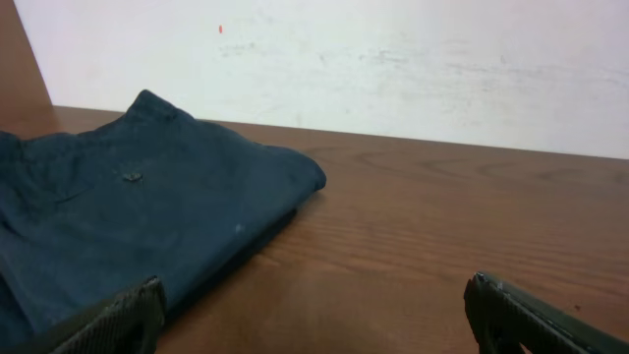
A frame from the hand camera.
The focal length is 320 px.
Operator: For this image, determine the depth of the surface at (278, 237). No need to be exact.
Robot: 0.35 m.
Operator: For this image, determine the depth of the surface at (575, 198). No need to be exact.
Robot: 0.47 m.
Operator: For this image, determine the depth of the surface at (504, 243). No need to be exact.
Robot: 0.37 m.
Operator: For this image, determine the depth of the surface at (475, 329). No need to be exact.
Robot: 0.09 m.
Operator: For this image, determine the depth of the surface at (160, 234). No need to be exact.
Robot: 0.24 m.
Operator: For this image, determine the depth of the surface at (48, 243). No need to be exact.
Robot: 0.22 m.
